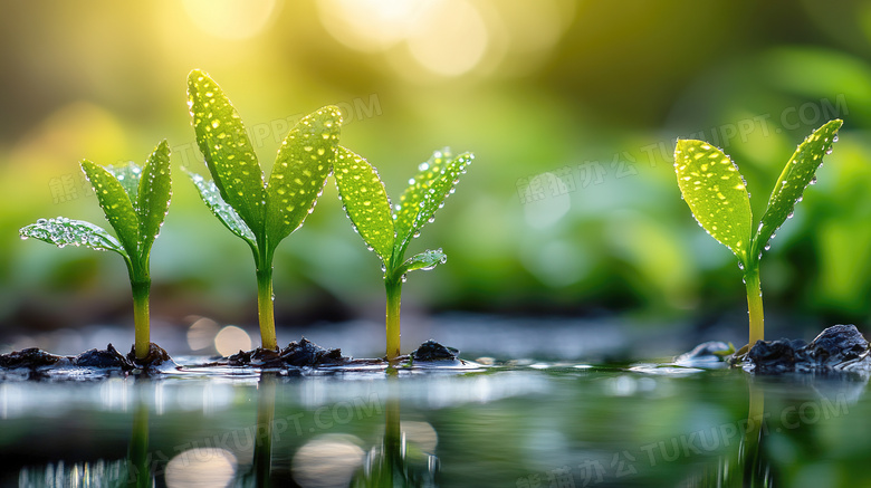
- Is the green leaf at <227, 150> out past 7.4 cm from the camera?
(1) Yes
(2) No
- (1) Yes
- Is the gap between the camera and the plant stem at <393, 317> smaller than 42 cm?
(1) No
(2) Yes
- (2) Yes
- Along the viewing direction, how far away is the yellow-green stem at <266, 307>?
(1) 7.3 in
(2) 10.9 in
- (1) 7.3 in
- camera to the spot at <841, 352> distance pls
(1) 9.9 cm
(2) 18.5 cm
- (2) 18.5 cm
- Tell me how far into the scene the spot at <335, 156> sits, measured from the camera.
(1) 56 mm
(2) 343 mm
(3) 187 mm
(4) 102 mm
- (3) 187 mm
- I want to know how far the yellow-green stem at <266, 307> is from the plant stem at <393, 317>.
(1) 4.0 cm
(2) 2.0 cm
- (2) 2.0 cm
